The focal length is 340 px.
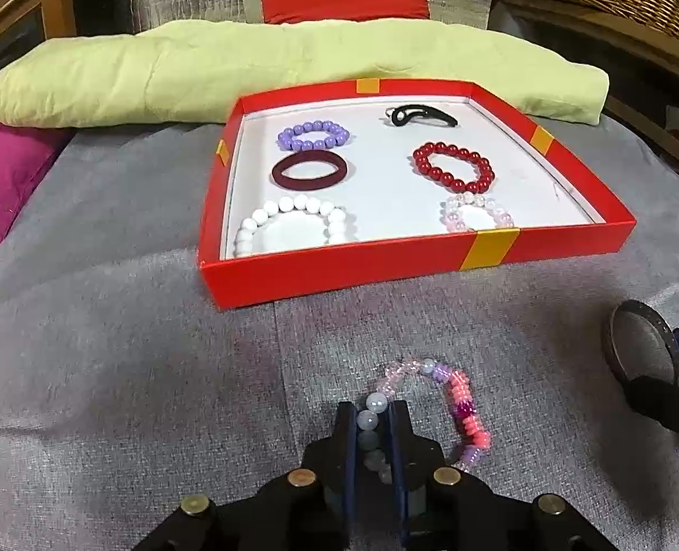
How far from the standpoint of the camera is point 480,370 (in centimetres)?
13.1

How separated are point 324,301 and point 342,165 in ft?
0.366

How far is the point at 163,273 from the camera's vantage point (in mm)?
181

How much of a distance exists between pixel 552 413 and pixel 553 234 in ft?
0.314

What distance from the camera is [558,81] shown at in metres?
0.354

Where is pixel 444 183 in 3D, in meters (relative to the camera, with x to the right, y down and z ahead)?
(0.069, -0.064, 0.217)

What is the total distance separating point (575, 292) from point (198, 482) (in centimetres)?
20.7

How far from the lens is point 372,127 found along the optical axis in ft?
0.950

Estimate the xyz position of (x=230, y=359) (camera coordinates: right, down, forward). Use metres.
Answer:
(-0.048, 0.036, 0.141)

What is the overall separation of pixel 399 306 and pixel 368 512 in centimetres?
9.1

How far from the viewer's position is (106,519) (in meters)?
0.088

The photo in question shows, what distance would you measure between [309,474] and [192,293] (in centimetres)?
12.8

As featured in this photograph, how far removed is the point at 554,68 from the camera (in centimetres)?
35.7

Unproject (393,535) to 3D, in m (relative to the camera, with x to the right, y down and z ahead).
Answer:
(0.017, 0.087, 0.090)

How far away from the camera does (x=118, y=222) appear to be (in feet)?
0.730

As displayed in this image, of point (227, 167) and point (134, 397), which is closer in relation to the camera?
point (134, 397)

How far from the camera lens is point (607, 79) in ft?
1.145

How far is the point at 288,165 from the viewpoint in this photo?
241 mm

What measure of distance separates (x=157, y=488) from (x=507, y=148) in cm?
34.5

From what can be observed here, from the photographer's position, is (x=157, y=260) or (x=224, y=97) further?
(x=224, y=97)

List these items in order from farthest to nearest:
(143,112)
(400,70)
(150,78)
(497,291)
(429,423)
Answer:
(400,70)
(143,112)
(150,78)
(497,291)
(429,423)

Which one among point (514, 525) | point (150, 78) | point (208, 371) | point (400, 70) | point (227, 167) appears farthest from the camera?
point (400, 70)

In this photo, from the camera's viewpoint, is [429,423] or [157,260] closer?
[429,423]
